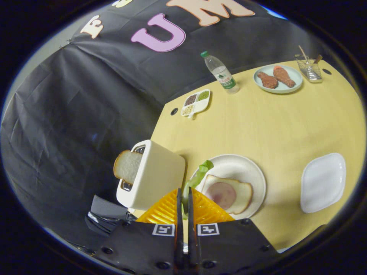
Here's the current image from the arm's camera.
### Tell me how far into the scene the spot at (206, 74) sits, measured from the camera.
28.2 inches

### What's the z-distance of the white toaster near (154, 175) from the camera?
12.1 inches

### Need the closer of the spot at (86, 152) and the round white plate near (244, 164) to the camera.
the round white plate near (244, 164)

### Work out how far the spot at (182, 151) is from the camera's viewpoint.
18.4 inches

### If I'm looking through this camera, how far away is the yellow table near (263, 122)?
12.4 inches

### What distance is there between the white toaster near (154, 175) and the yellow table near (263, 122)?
14.0 inches

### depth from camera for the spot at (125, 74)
29.7 inches

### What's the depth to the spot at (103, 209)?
26.3 inches

